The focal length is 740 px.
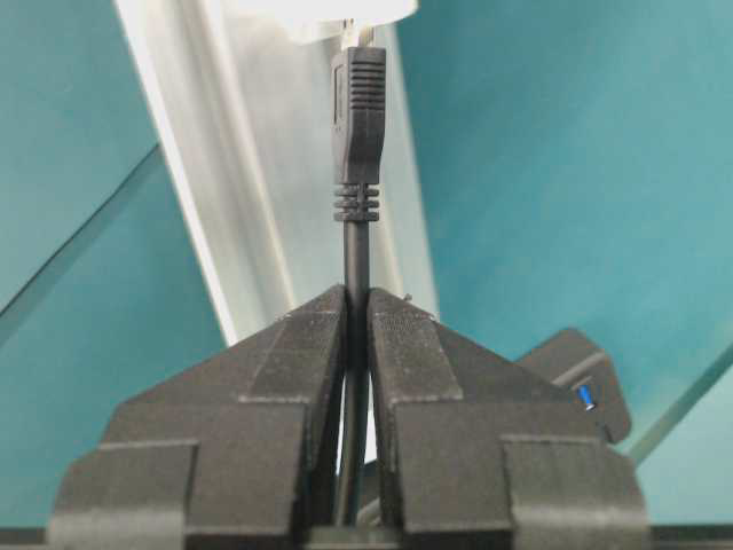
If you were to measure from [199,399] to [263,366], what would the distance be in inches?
0.59

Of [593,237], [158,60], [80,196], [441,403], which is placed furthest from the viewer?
[593,237]

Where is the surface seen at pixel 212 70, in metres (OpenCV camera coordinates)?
(-0.035, -0.050, 0.174)

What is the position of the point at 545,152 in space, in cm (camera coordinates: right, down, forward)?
(6.0, -4.4, 24.5)

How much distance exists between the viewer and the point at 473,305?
258 mm

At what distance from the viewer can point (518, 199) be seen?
0.248 meters

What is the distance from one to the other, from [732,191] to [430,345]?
0.214 m

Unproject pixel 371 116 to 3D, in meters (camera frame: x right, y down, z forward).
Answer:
(0.002, -0.034, 0.150)

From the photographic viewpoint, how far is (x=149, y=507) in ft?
0.224

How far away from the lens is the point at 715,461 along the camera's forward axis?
332mm

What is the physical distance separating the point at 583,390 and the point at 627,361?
0.131 ft

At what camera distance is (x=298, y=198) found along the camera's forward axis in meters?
0.197

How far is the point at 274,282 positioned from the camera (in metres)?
0.206

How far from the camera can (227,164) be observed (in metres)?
0.185

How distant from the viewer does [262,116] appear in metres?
0.184

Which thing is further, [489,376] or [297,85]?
[297,85]

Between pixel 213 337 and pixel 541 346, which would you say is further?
pixel 541 346

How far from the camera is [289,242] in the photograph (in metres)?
0.201

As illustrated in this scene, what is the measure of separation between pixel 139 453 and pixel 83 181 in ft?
0.462

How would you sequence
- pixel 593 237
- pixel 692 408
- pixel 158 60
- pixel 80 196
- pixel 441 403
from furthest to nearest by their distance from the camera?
pixel 692 408 > pixel 593 237 > pixel 80 196 > pixel 158 60 > pixel 441 403

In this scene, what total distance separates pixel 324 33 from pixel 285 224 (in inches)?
2.01

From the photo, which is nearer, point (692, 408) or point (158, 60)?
point (158, 60)

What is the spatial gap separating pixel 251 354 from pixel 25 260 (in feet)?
0.394
